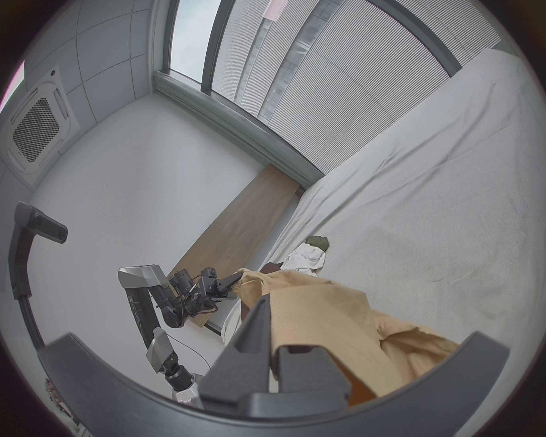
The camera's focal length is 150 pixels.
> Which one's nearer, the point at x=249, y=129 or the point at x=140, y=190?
The closer one is the point at x=140, y=190.
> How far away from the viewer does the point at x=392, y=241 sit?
That's 285 millimeters.
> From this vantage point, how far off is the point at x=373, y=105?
715 millimeters from the camera.
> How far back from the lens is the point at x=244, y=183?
Depth: 1348 millimeters.
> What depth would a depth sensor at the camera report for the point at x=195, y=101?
It's about 1171 millimeters away.
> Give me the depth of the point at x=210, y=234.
1037 millimeters.
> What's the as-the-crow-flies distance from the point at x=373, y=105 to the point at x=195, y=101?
About 1638 millimeters apart.
